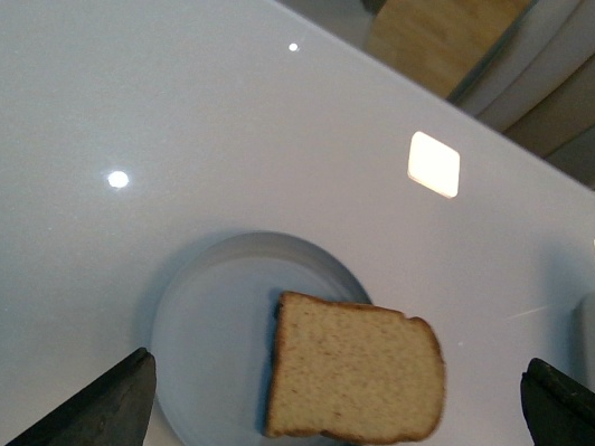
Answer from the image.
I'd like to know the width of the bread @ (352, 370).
Looks like 14.3 cm.
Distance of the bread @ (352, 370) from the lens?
It's roughly 35.2 cm from the lens.
